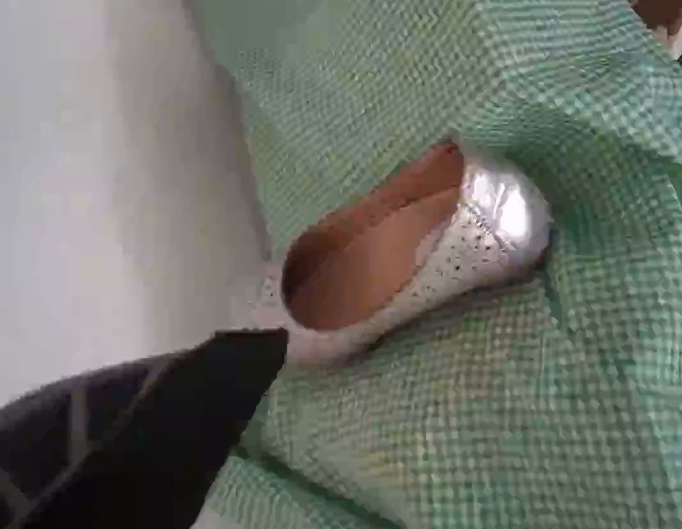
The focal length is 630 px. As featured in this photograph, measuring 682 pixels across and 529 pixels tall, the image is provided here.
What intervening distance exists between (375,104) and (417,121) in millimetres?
47

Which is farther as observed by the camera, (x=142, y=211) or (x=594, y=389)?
(x=142, y=211)

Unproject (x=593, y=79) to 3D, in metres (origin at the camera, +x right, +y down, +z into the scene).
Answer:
(0.126, -0.093, 0.293)

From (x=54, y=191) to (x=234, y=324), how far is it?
173 millimetres

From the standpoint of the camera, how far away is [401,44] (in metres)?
0.360

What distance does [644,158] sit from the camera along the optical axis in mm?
291

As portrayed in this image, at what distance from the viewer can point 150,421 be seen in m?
0.093

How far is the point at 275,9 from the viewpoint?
0.485 metres

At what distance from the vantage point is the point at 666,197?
0.962 feet

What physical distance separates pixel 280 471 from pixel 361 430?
104 mm

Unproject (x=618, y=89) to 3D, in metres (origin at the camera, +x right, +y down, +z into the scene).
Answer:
(0.137, -0.086, 0.286)

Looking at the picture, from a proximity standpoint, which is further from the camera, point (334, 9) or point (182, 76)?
point (182, 76)

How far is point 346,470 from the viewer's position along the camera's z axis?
38.6 centimetres

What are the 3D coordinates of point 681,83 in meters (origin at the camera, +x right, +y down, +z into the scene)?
(0.189, -0.100, 0.313)

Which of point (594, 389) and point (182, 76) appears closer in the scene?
point (594, 389)

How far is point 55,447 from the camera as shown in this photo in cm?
8.4

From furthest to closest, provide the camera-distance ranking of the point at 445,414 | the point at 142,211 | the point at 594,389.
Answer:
the point at 142,211, the point at 445,414, the point at 594,389

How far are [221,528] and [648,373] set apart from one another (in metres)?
0.348

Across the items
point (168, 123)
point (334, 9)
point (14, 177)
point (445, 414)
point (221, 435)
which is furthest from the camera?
point (168, 123)

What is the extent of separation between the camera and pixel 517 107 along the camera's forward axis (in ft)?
0.979

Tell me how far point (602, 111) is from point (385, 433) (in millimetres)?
203

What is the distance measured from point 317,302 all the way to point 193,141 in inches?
9.86

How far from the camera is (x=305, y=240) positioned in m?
0.436
